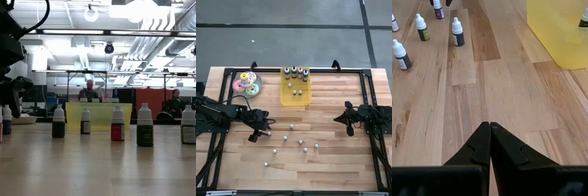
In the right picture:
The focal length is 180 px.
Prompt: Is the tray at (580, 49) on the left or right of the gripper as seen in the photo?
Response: right

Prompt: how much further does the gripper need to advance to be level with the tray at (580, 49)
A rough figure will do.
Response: 0.14 metres

